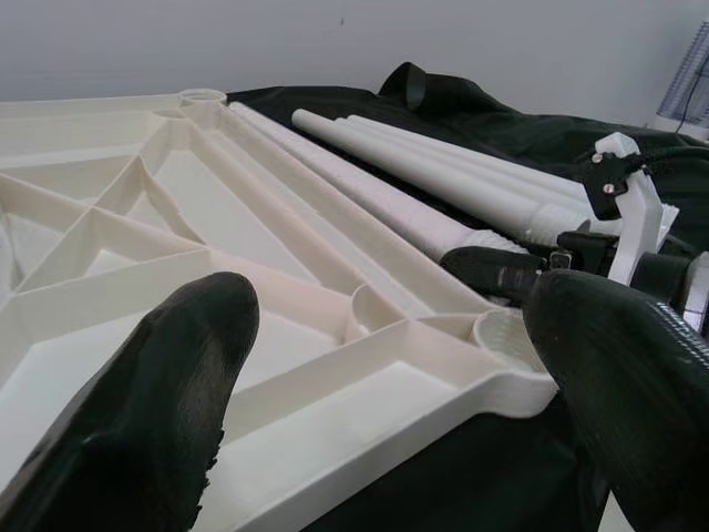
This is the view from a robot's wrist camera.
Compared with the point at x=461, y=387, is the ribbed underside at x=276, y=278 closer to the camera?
no

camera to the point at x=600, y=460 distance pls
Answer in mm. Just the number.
76

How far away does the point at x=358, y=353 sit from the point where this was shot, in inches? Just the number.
8.1

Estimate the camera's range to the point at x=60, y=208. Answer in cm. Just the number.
29.0

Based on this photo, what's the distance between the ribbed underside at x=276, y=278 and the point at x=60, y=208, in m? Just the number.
0.160

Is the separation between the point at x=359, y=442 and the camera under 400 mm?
yes

